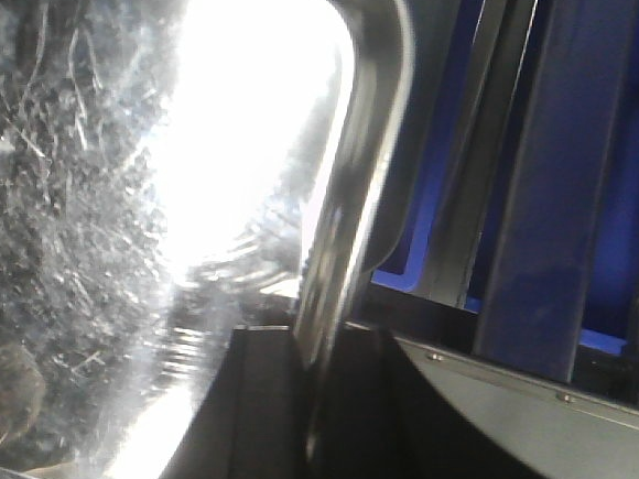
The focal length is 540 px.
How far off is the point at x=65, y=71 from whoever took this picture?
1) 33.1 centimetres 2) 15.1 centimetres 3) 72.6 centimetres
2
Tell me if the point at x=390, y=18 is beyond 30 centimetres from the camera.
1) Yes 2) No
2
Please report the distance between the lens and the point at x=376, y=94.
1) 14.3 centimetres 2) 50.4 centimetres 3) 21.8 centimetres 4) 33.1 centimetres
1
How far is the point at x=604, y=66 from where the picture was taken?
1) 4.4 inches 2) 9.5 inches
2
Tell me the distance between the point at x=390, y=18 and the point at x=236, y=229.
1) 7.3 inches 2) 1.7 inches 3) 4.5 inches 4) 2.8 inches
4
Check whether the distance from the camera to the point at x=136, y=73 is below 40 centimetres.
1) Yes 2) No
1
